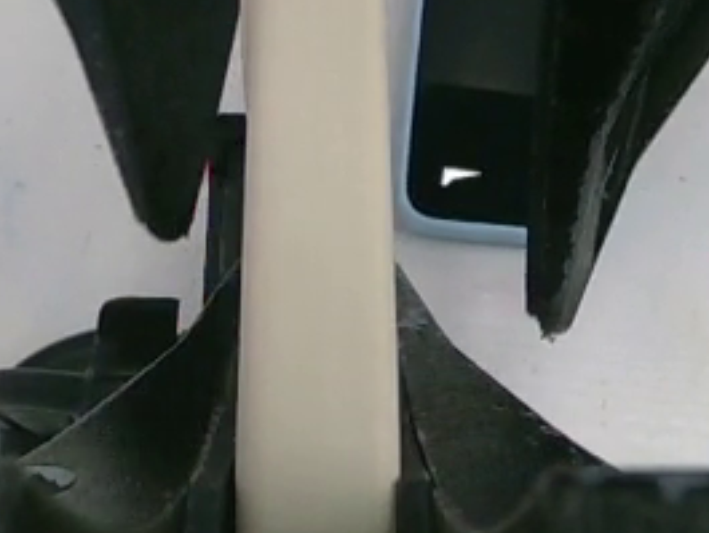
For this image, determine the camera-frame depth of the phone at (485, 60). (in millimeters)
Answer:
387 millimeters
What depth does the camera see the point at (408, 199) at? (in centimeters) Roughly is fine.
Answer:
37 centimeters
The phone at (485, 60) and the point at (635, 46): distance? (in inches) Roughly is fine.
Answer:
10 inches
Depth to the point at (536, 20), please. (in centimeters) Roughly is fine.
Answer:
39 centimeters
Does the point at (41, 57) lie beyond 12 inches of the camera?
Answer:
yes
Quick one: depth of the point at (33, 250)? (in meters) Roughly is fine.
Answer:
0.38 meters
